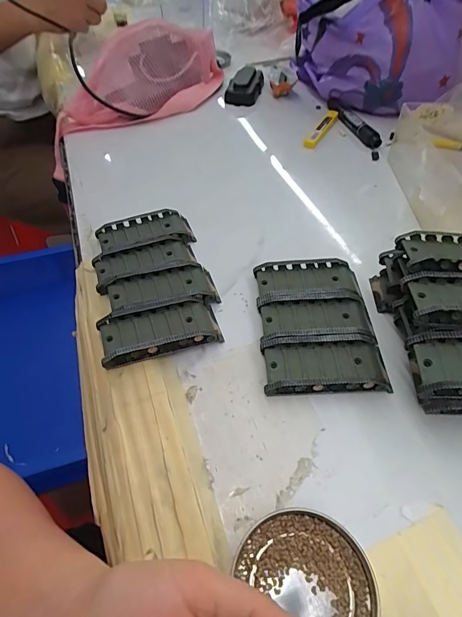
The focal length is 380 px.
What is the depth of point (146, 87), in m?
0.534
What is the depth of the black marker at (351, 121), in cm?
55.9
